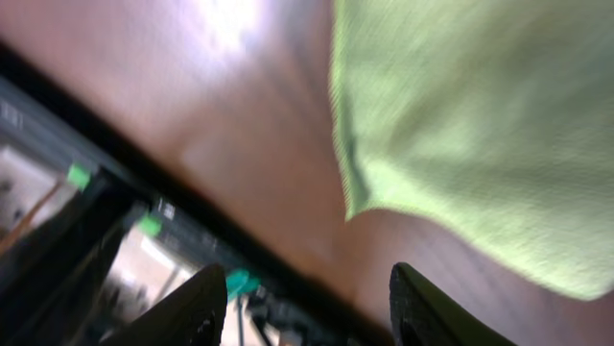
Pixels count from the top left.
Q1. I need the approach-axis distance from the fingertips to the lime-green cloth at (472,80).
A1. 6.3 cm.

Q2. What's the sideways correction so the jaws line up with the lime-green cloth?
A2. Right by 7.0 cm.

